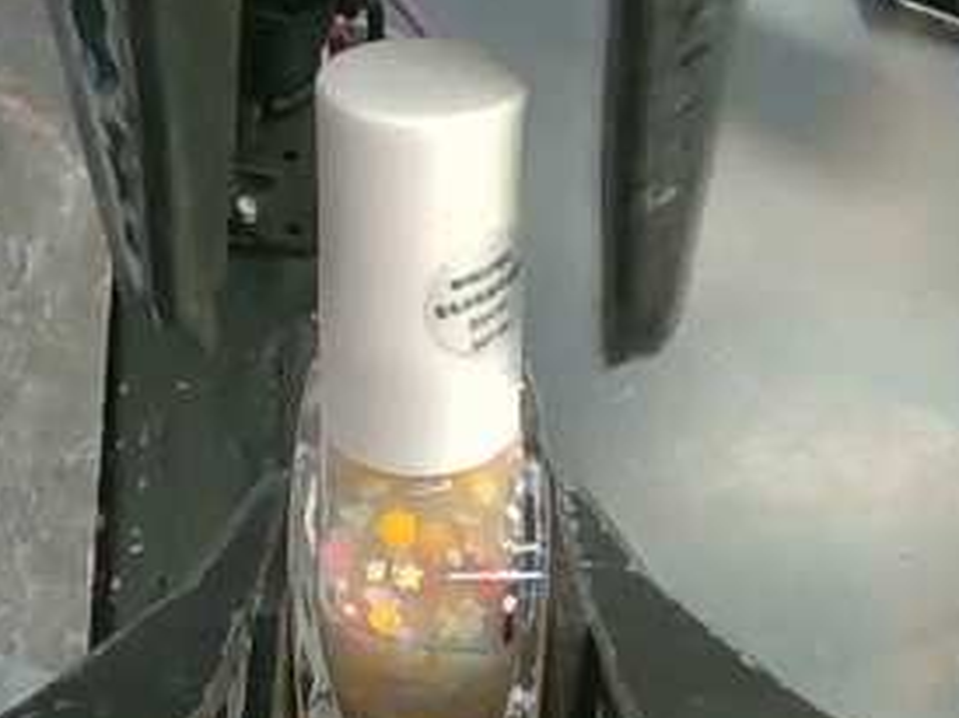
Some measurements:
Operator: Is the nail polish bottle or the white cap located at 418,117 longer in real life?
Robot: The nail polish bottle
Operator: To get the white cap located at 418,117 onto the nail polish bottle, is the required image direction down or up?
Robot: Down
